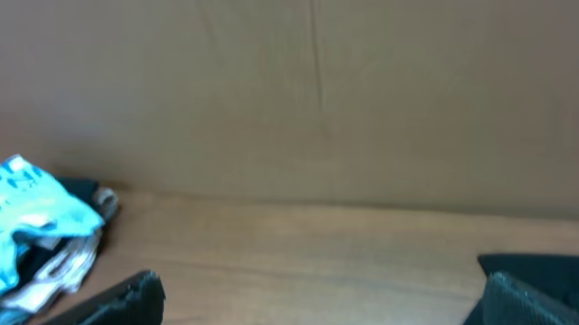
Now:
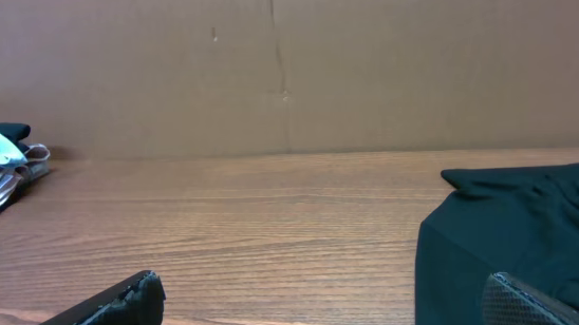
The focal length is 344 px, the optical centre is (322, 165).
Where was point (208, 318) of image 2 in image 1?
out of view
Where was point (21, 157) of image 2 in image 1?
[99, 221]
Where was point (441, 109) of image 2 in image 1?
[486, 183]
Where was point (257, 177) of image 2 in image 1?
[305, 242]
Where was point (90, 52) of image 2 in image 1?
[142, 119]
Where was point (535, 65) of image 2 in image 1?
out of view
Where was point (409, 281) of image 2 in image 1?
out of view
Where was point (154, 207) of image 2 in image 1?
[218, 277]
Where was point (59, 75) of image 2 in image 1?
[116, 134]
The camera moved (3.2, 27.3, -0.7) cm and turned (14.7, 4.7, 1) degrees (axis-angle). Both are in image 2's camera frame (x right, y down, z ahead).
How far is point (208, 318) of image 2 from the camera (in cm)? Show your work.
Match in image 1: out of view, so can't triangulate
Depth by eye ≈ 31.7 cm
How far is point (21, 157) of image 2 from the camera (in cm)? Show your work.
Match in image 1: (99, 221)
Lens distortion: small
With the camera's turn undone = (99, 221) rotated by (-14.7, -4.7, -1) degrees = (37, 330)
Disparity in y = 330 - 157 = 173 px
Pixels from centre = 330 - 165 = 165 px
Depth = (focal length * move down - pixels from centre * move ahead) / disparity = (344 * 27.3 - 165 * (-0.7)) / 173 = (9391.2 - (-115.5)) / 173 = 9506.7 / 173 = 55.0 cm
